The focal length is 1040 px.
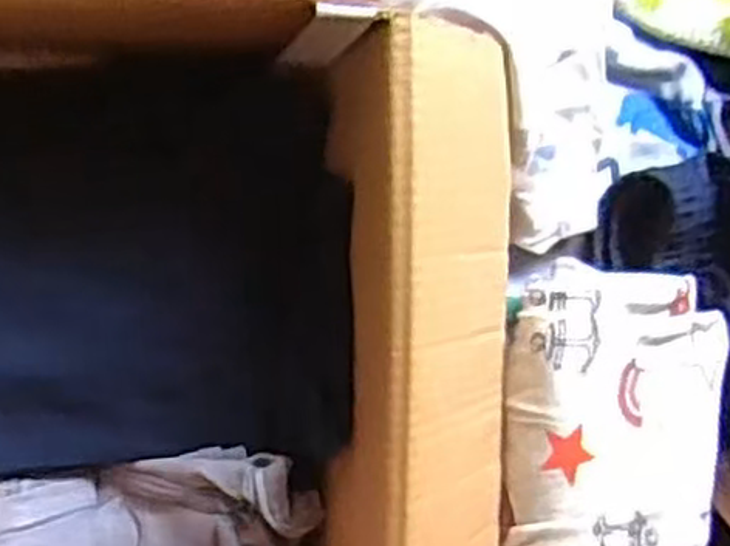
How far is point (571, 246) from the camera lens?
68.2 cm

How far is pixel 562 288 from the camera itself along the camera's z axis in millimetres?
633

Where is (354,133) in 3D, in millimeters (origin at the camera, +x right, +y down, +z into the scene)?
(-7, -74, 565)

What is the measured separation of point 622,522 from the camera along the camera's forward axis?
0.623m

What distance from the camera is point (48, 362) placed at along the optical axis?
58.2 centimetres

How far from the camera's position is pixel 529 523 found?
63.1cm

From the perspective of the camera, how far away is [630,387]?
63.0 centimetres

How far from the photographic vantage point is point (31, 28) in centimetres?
48.6

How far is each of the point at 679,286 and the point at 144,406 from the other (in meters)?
0.320

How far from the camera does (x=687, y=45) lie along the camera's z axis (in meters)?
0.719

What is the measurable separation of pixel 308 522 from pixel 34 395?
0.591ft

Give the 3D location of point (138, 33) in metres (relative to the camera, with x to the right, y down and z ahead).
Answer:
(-0.110, -0.116, 0.499)

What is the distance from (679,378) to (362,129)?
0.243 metres

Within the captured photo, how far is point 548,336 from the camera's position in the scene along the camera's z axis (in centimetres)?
61.6

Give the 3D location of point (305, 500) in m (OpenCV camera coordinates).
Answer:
(-0.036, 0.137, 0.619)

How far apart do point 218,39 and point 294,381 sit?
0.214 m
